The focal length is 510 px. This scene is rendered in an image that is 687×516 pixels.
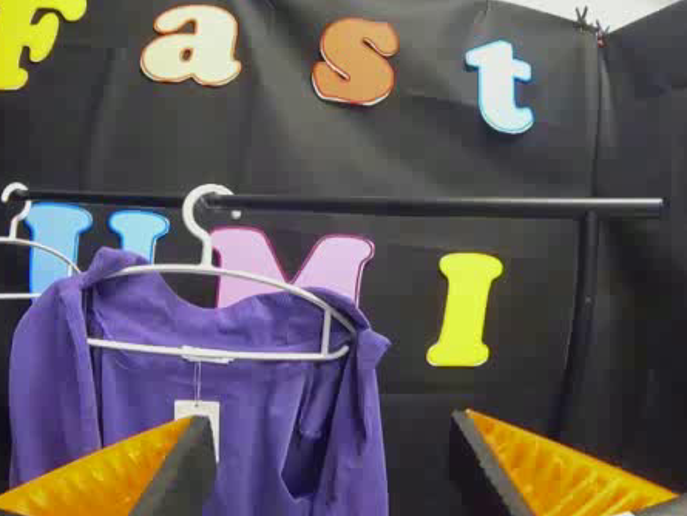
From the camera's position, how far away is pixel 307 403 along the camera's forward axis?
544 millimetres

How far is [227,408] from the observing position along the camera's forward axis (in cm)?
50.0

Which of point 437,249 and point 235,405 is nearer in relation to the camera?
point 235,405

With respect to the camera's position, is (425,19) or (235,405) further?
(425,19)

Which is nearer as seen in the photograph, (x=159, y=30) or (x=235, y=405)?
(x=235, y=405)

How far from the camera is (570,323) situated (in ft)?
3.812

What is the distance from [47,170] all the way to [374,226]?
2.330ft

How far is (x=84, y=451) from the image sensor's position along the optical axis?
14.41 inches

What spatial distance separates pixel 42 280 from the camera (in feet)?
2.899

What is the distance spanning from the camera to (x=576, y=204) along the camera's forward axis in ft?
1.147

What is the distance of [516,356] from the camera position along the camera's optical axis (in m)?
1.121

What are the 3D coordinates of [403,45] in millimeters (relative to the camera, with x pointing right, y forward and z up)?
(148, 1070, 569)

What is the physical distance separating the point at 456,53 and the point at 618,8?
3.669 feet

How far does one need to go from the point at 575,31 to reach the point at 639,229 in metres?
0.701

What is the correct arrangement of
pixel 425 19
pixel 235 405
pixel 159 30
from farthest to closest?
pixel 425 19 > pixel 159 30 > pixel 235 405

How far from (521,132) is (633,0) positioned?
129.0 cm

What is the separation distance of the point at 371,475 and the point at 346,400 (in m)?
0.105

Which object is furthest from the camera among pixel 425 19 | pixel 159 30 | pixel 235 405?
pixel 425 19

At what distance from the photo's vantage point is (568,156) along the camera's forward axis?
1.157 meters

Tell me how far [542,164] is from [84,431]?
3.745ft

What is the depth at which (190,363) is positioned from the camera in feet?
1.595

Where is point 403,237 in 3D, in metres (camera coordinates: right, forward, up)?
(0.130, 1.059, 0.049)

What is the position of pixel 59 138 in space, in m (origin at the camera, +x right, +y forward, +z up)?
(-0.598, 0.885, 0.267)
